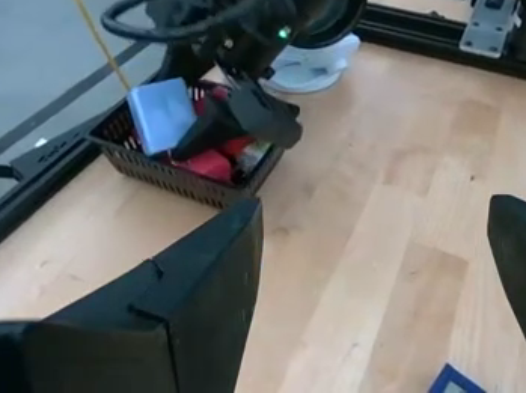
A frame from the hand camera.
<question>Would lining up on the basket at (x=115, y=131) mean heading right? Return a boolean.</question>
<answer>False</answer>
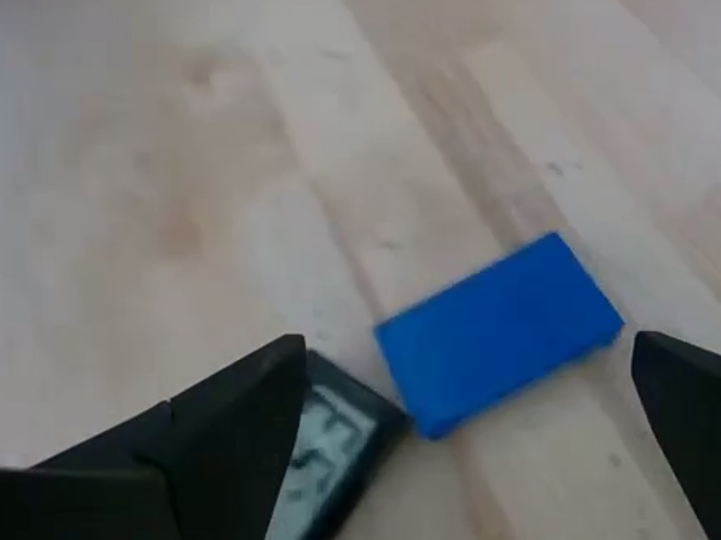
<question>Would lining up on the blue block mean heading right? Return a boolean.</question>
<answer>True</answer>
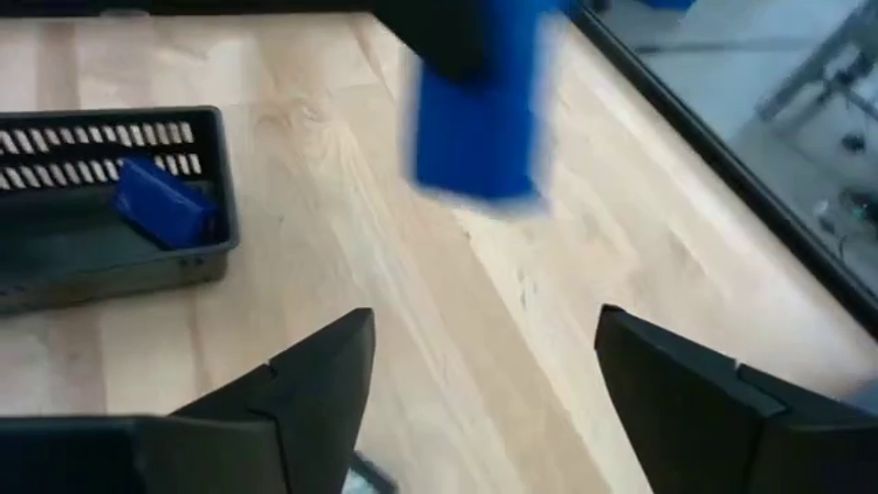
<question>Would lining up on the blue block at (x=166, y=206) mean heading right? Return a boolean.</question>
<answer>False</answer>
